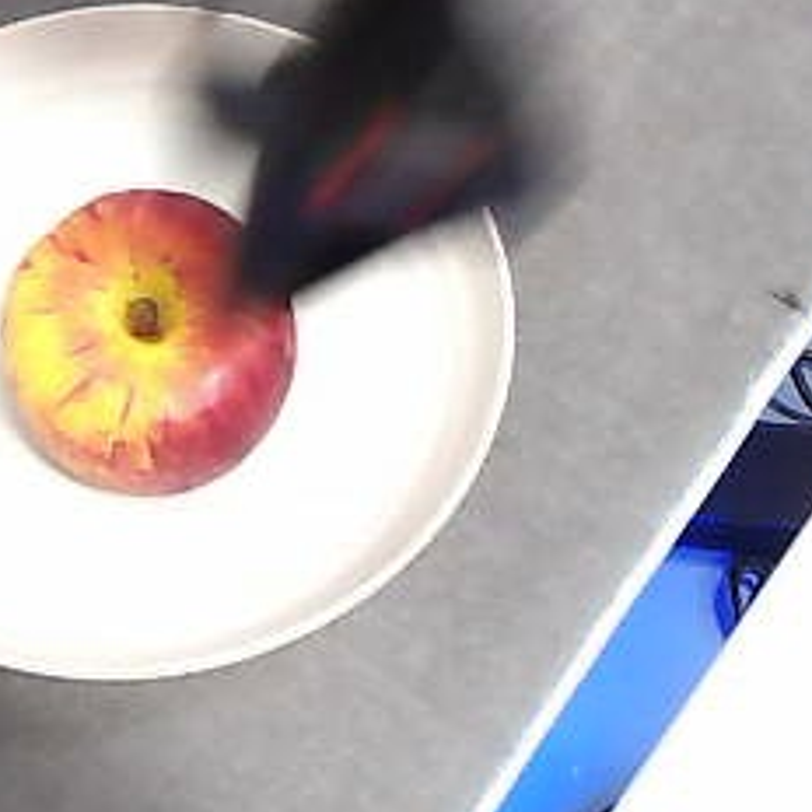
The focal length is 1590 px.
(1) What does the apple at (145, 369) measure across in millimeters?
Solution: 72 mm
